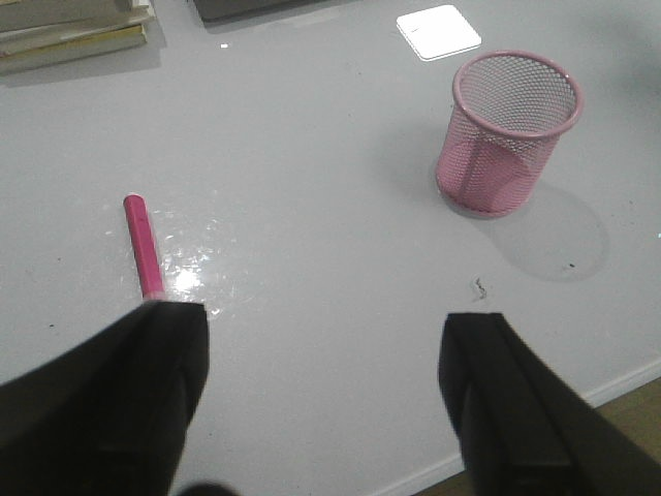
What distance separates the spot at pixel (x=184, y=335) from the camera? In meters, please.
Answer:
0.098 meters.
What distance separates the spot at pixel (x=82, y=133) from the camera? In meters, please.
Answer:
0.468 meters.
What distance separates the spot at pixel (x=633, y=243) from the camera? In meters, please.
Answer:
0.406 meters.
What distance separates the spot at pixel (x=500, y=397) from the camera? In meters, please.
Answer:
0.083 meters.
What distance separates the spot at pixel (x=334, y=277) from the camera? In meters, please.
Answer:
0.388 meters.
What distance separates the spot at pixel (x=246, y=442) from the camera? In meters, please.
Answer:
0.324 meters.
